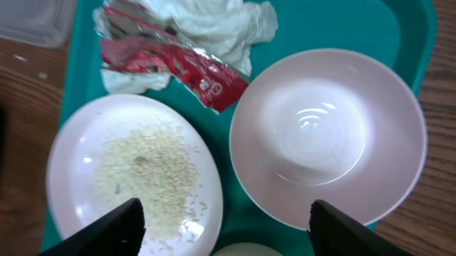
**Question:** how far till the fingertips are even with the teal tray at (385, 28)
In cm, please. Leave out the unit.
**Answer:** 12.1

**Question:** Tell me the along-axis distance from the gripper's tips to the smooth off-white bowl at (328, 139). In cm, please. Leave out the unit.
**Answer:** 9.3

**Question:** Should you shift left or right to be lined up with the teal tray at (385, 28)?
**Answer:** right

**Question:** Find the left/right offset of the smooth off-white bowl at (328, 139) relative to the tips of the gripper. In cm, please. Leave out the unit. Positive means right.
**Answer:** 8.2

